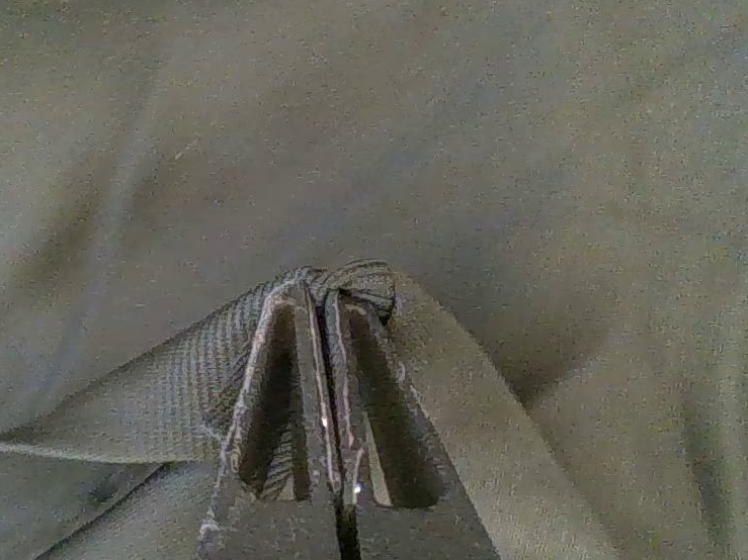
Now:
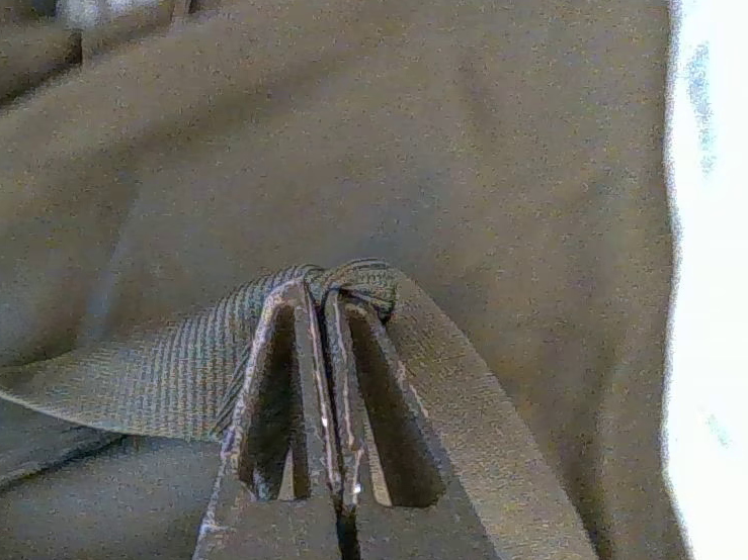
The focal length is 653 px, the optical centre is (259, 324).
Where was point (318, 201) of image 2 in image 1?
[384, 56]
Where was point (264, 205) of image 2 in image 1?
[317, 62]
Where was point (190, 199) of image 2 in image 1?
[226, 54]
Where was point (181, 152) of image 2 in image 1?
out of view
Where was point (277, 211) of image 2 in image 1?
[333, 70]
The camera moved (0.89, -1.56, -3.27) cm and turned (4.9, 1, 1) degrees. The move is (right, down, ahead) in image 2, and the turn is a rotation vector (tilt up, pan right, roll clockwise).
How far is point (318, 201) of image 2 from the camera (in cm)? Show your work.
Same point in image 1: (384, 56)
Lens distortion: small
With the camera's turn undone = (384, 56) rotated by (-4.9, -1, -1) degrees = (365, 118)
Disparity in y = 118 - 201 = -83 px
Pixels from centre = 118 - 324 = -206 px
Depth = (focal length * move down - pixels from centre * move ahead) / disparity = (653 * (-1.56) - (-206) * (-3.27)) / (-83) = (-1018.68 - 673.62) / (-83) = -1692.3 / (-83) = 20.4 cm
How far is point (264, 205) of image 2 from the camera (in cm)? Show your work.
Same point in image 1: (317, 62)
Lens distortion: small
With the camera's turn undone = (317, 62) rotated by (-4.9, -1, -1) degrees = (300, 124)
Disparity in y = 124 - 205 = -81 px
Pixels from centre = 124 - 324 = -200 px
Depth = (focal length * move down - pixels from centre * move ahead) / disparity = (653 * (-1.56) - (-200) * (-3.27)) / (-81) = (-1018.68 - 654) / (-81) = -1672.68 / (-81) = 20.7 cm
